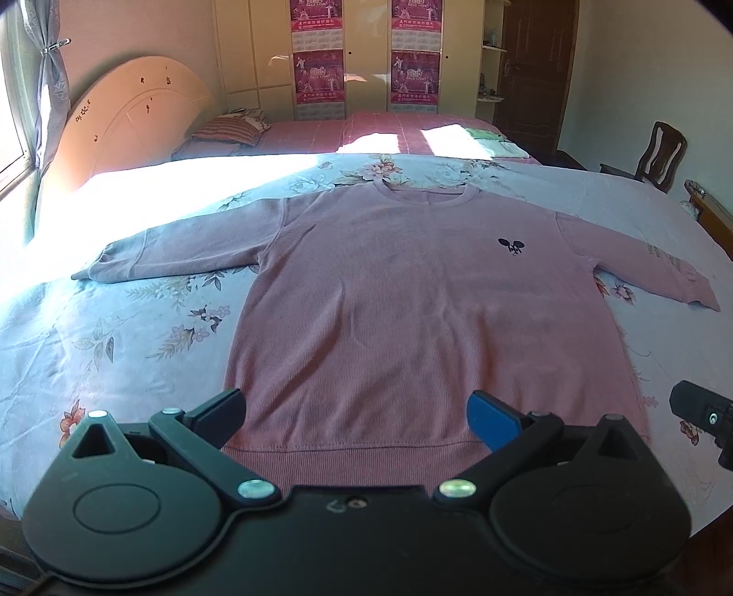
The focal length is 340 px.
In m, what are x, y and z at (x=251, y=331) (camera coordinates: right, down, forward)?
(-0.124, 0.022, 0.384)

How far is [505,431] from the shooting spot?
0.352 feet

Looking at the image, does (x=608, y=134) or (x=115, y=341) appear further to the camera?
(x=608, y=134)

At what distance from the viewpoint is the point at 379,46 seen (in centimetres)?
201.2

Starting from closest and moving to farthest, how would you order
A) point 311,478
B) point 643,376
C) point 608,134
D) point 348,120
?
point 311,478
point 643,376
point 348,120
point 608,134

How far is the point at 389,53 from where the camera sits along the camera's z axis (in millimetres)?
2050

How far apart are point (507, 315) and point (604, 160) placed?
10.474 feet

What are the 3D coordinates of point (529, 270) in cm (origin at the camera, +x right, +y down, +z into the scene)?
(25.0, -6.1, 45.4)

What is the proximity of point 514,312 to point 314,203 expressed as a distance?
38.5 centimetres

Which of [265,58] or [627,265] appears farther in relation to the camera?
[265,58]

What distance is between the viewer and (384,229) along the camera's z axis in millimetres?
525

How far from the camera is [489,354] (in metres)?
0.353

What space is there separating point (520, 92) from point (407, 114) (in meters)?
1.588

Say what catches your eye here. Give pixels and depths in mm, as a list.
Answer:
- bed [114,348]: 362 mm
- pink long-sleeved sweater [412,311]: 399 mm

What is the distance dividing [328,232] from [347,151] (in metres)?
1.105

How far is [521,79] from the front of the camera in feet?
8.029

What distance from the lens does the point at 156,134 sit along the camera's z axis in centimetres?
136.0

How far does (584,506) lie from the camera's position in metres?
0.047
